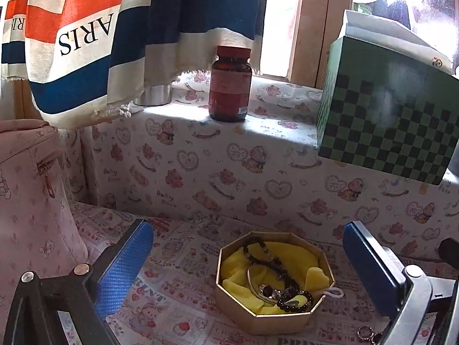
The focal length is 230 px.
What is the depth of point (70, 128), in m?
0.32
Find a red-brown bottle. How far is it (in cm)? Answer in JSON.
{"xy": [232, 69], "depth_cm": 27.8}
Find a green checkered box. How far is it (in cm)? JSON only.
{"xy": [391, 113], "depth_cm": 19.9}
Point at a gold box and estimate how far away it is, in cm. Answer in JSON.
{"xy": [252, 323], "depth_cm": 15.9}
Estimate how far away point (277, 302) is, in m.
0.18
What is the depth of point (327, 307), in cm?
20.2
